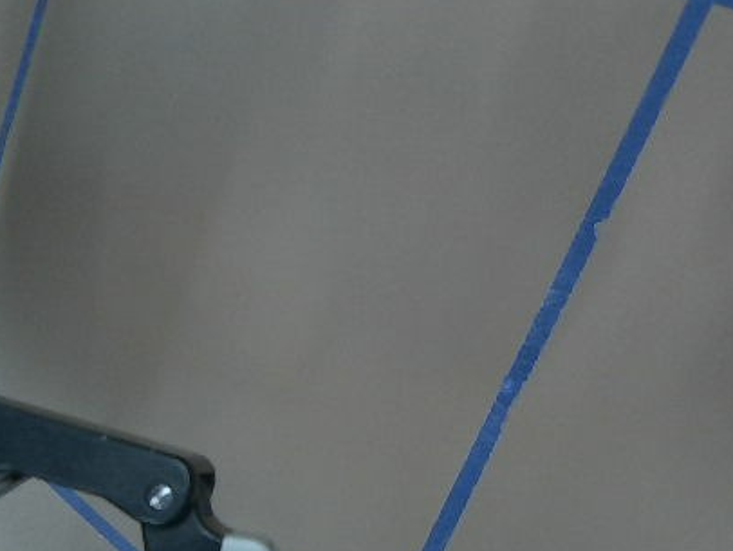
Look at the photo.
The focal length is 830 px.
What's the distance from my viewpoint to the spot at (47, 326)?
The image puts the spot at (47, 326) at a depth of 55 centimeters.
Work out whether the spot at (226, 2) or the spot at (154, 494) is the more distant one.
Given the spot at (226, 2) and the spot at (154, 494), the farther one from the lens is the spot at (226, 2).
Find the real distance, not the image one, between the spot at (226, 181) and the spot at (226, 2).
distance from the spot at (226, 181) to the spot at (226, 2) is roughly 10 centimeters
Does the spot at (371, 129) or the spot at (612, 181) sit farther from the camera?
From the camera's viewpoint, the farther of the spot at (371, 129) and the spot at (612, 181) is the spot at (371, 129).
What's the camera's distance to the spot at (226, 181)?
Looking through the camera, the spot at (226, 181) is about 47 centimeters away.
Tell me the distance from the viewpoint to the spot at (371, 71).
Measured from the camera, the spot at (371, 71) is 42 centimeters away.
